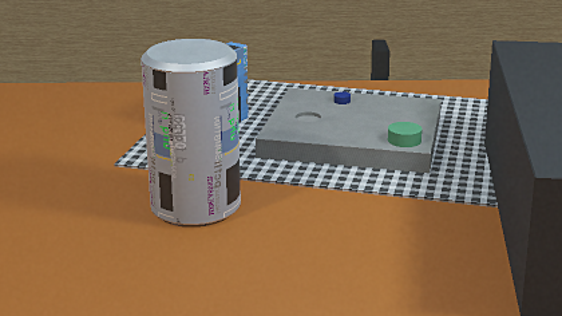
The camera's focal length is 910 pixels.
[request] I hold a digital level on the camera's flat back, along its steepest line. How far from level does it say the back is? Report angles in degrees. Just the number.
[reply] 66
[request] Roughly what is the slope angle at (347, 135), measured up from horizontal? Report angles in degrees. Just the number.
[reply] 0
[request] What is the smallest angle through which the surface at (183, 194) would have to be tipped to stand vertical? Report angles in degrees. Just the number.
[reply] 0
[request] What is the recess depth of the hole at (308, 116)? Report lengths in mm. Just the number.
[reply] 3
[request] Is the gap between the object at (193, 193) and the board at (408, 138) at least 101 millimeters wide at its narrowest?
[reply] nope
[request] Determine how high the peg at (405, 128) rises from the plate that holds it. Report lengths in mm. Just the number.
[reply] 11
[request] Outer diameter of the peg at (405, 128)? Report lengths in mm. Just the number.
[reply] 28
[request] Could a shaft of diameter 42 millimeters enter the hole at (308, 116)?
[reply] nope
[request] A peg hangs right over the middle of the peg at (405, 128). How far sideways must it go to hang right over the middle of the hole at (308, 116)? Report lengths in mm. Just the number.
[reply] 94
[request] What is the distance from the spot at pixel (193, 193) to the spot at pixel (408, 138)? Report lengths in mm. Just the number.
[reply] 189
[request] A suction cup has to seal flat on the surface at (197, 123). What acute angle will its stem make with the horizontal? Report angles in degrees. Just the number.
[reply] 0
